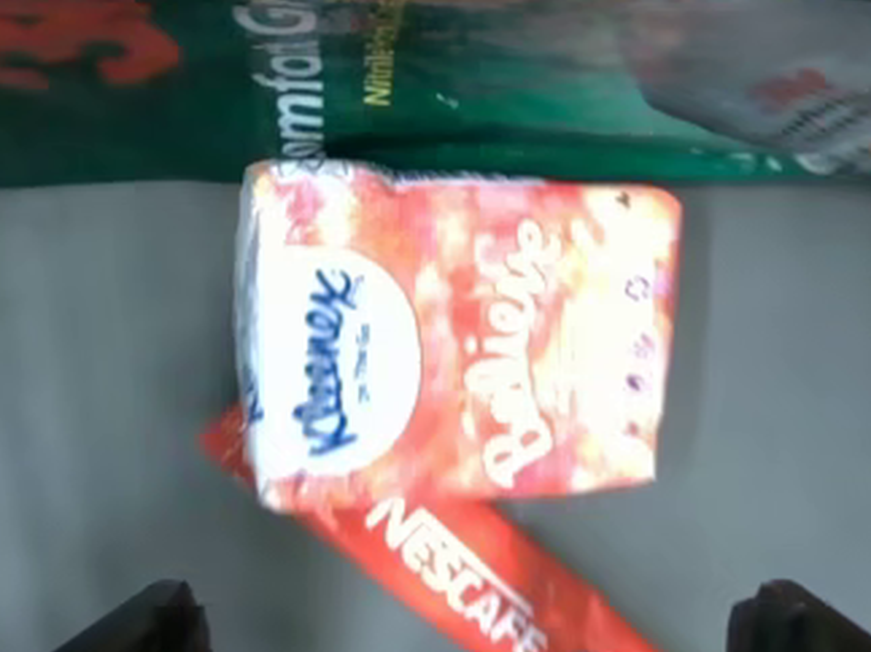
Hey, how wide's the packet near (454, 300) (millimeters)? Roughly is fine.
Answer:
73 mm
